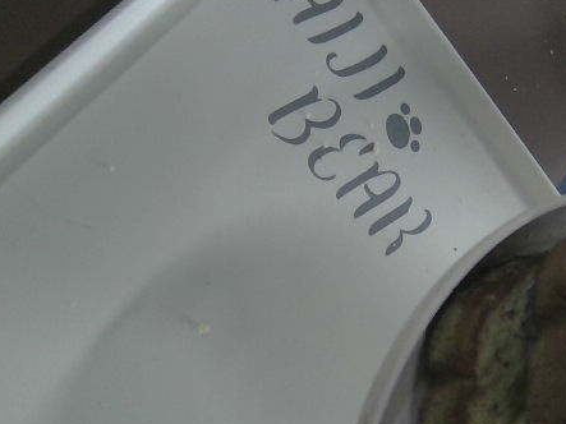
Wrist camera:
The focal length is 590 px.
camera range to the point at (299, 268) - 23 centimeters
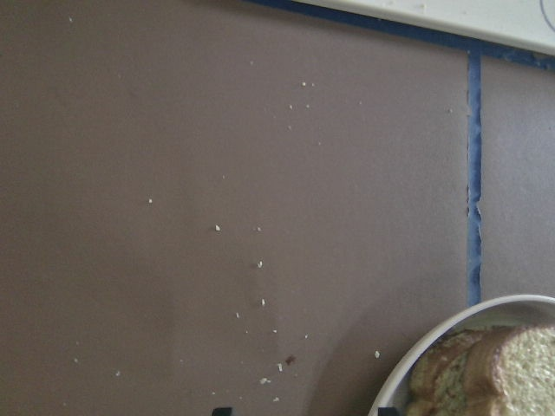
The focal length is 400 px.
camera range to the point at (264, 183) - 21 centimeters
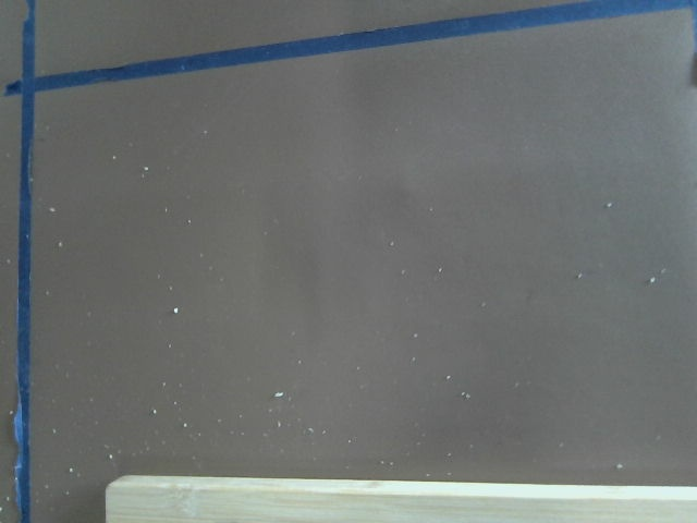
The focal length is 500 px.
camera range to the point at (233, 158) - 30 centimeters
